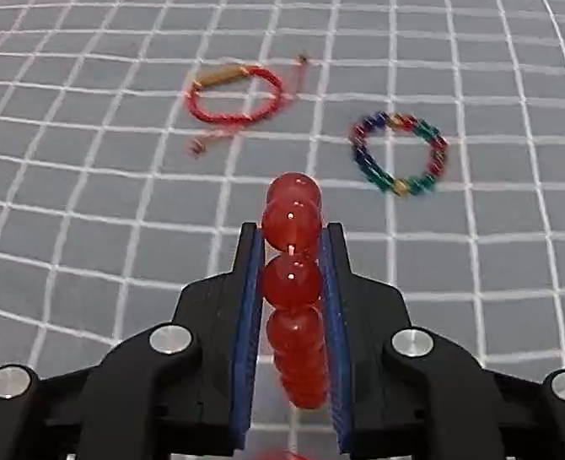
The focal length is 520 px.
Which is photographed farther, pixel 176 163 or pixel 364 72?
pixel 364 72

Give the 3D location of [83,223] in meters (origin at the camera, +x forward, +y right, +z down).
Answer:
(0.311, -0.124, 0.000)

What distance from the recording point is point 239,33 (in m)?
0.40

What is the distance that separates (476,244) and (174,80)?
24.1cm

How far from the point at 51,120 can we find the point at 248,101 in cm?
14.9

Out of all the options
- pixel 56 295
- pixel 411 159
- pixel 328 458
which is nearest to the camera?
pixel 328 458

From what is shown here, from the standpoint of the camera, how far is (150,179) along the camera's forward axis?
32.4 cm

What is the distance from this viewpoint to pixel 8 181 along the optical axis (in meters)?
0.33

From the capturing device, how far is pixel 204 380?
0.246ft

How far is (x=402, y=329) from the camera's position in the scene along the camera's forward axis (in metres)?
0.09

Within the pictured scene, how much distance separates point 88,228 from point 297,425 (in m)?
0.17

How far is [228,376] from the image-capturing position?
0.246 ft

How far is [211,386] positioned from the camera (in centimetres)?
7.4

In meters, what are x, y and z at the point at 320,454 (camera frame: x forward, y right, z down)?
(0.243, 0.018, 0.113)

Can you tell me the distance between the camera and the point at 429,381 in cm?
7.0

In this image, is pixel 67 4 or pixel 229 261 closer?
pixel 229 261

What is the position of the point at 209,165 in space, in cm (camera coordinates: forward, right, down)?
(32.7, -4.6, -4.1)

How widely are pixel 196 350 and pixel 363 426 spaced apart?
0.03 meters

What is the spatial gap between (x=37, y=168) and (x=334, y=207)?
20.4 centimetres

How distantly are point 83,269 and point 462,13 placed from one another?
1.176ft

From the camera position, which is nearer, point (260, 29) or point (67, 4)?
point (260, 29)

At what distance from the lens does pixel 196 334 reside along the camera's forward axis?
80 millimetres

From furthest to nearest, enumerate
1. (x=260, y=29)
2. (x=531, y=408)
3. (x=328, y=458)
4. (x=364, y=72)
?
(x=260, y=29)
(x=364, y=72)
(x=328, y=458)
(x=531, y=408)
